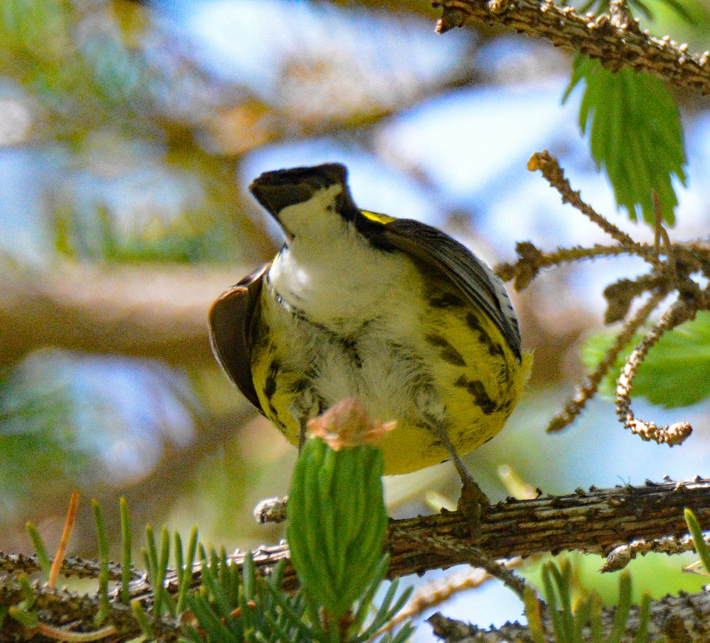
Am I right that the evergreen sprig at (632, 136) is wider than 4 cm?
no
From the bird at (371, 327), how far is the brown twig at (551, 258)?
4.1 cm
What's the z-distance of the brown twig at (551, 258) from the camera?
22.1 cm
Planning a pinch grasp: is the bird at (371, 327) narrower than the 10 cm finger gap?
yes
